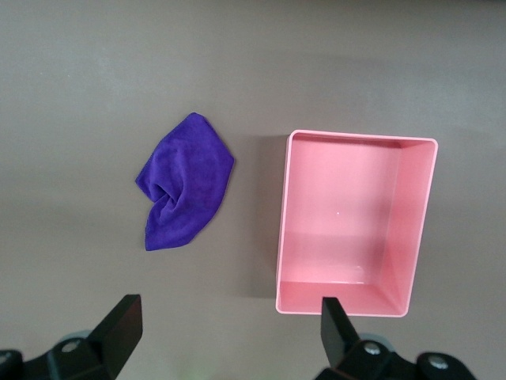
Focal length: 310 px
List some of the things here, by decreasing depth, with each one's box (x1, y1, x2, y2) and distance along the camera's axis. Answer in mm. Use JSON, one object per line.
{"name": "pink plastic bin", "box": [276, 130, 437, 317], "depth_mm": 603}
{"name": "purple cloth", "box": [136, 113, 234, 251], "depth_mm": 564}

